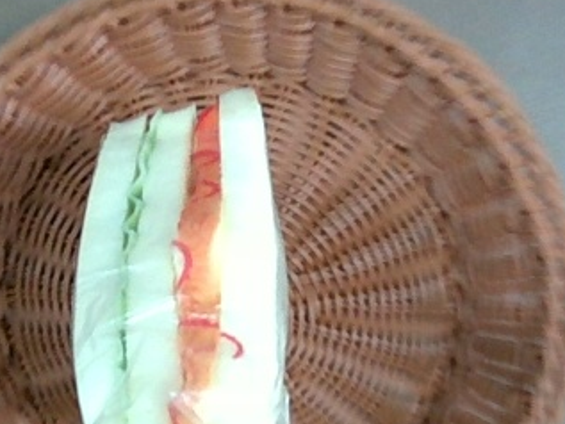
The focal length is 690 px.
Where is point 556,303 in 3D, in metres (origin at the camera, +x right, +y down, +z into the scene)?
(0.110, 0.038, 0.285)

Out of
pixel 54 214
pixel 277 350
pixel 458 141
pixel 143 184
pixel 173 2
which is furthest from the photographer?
pixel 54 214

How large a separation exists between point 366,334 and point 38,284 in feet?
0.519

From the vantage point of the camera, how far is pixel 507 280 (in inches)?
11.96

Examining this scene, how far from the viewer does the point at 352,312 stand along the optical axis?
1.071ft

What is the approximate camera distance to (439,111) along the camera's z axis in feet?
0.950

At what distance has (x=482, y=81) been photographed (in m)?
0.276

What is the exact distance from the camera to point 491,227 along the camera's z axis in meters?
0.303

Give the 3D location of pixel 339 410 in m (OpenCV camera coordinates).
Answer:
(0.028, 0.097, 0.334)

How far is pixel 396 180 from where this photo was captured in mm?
321

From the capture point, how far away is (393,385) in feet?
1.089

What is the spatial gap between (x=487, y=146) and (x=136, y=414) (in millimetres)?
196

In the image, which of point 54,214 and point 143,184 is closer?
point 143,184

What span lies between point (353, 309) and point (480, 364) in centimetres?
6.2

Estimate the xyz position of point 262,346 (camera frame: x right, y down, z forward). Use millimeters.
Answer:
(-4, 28, 141)

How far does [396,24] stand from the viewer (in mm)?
274

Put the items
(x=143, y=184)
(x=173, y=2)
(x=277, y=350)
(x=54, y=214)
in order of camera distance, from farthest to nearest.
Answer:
(x=54, y=214), (x=173, y=2), (x=143, y=184), (x=277, y=350)

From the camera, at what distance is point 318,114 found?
0.318 m

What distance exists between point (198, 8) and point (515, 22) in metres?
0.150

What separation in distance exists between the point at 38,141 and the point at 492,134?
0.190 meters

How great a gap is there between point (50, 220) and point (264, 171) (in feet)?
0.611

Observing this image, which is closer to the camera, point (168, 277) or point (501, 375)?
point (168, 277)

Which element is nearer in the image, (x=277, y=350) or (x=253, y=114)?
(x=277, y=350)
